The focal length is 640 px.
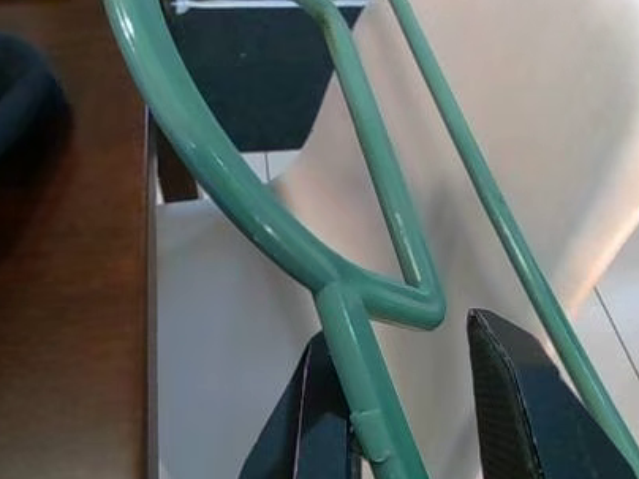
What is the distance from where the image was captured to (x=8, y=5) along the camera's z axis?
0.349 meters

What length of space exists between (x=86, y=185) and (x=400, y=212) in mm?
161

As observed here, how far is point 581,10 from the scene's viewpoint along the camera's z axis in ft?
0.923

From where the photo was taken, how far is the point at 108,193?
0.836 feet

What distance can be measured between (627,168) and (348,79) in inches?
5.33

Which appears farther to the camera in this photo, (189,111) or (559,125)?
(559,125)

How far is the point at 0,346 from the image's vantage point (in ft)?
0.688

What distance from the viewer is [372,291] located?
99 millimetres

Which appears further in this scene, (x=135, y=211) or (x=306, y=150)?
(x=306, y=150)

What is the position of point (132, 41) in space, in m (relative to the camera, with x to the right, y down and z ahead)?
(-0.023, -0.025, 0.082)

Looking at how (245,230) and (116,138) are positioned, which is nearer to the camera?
(245,230)

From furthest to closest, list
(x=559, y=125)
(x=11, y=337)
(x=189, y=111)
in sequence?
(x=559, y=125) > (x=11, y=337) > (x=189, y=111)

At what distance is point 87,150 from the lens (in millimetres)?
271

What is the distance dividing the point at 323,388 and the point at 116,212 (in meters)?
0.184

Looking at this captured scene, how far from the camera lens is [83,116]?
286mm

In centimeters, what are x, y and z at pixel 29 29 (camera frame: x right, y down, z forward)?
(-14.6, -10.6, 33.4)

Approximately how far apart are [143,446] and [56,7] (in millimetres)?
259

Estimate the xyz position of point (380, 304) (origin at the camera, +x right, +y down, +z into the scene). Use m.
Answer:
(0.010, 0.010, 0.101)

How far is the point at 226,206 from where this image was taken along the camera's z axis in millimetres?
82

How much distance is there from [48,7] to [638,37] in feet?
0.959

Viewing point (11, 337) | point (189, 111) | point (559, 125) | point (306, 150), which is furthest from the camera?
point (306, 150)

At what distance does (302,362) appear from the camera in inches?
3.60
